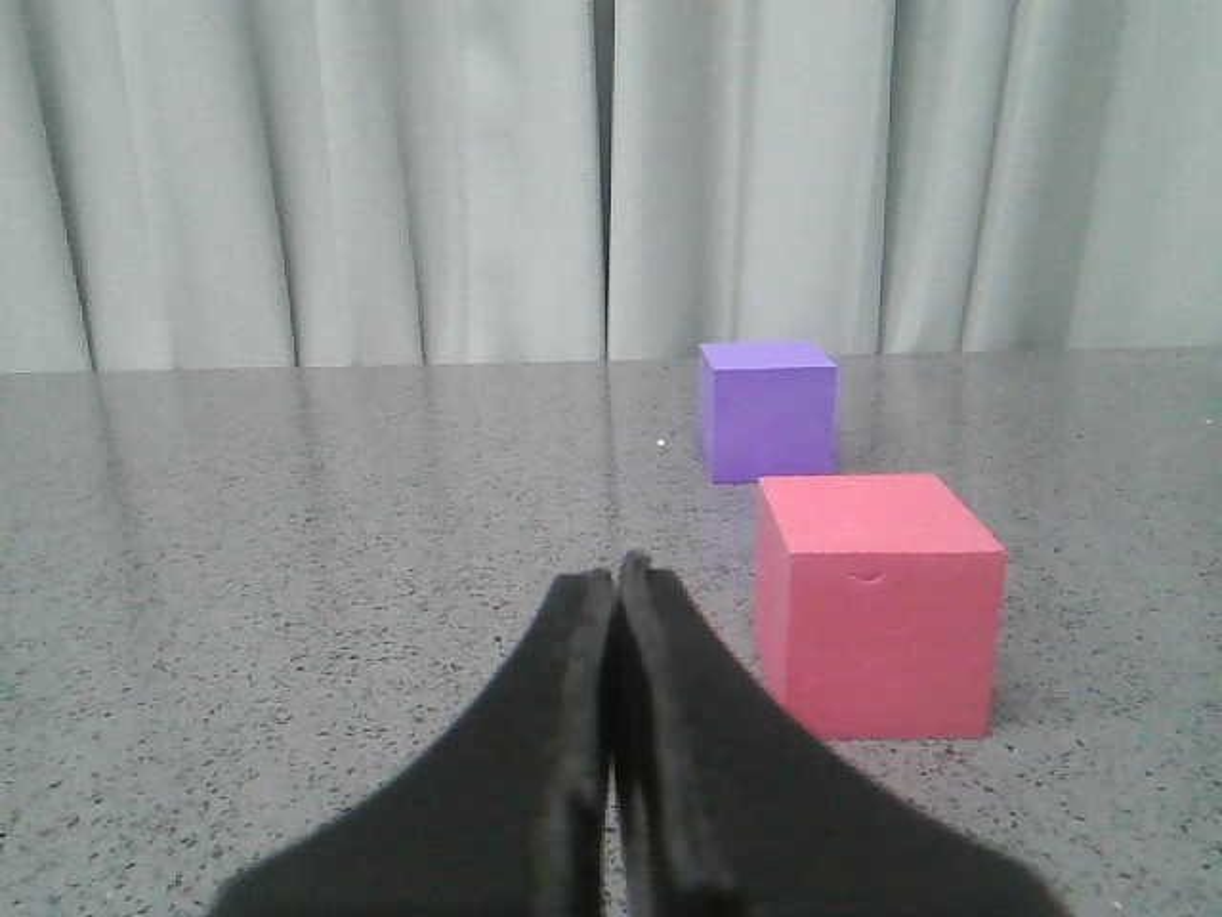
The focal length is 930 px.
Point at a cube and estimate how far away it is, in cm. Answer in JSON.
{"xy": [881, 574], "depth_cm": 26.0}
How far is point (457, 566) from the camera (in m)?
0.39
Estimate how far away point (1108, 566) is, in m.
0.38
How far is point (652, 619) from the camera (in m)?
0.10
